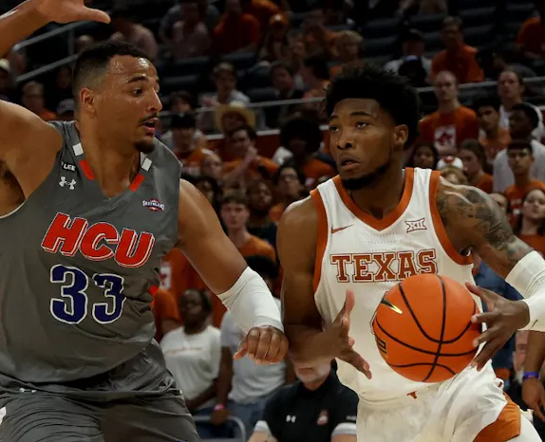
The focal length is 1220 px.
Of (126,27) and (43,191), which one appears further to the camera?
(126,27)

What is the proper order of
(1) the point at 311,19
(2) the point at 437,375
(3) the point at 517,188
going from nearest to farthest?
(2) the point at 437,375, (3) the point at 517,188, (1) the point at 311,19

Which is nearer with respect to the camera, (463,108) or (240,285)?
(240,285)

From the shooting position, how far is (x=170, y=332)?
30.0ft

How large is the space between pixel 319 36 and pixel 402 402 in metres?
9.27

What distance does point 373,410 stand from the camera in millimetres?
4801

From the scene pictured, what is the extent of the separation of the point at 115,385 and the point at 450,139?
6823 mm

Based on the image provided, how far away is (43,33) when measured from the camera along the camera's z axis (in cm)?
1676

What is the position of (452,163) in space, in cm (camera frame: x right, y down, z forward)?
(137, -44, 932)

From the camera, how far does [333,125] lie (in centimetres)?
482

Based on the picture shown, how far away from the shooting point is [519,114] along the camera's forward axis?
10.3 meters

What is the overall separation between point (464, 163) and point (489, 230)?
5137mm

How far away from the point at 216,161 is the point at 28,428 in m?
6.80

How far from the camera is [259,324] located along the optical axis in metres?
4.57

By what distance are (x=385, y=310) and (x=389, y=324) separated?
0.21 ft

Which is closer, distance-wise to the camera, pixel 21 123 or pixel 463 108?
pixel 21 123

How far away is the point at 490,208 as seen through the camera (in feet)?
15.4

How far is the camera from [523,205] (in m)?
8.74

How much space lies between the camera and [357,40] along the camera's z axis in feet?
41.2

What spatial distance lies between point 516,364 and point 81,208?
3.84 metres

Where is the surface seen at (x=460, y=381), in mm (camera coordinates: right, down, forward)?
(719, 613, 4638)

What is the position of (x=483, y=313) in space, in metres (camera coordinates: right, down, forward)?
(0.73, 0.32, 4.23)

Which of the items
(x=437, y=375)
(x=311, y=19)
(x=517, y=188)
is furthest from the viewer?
(x=311, y=19)
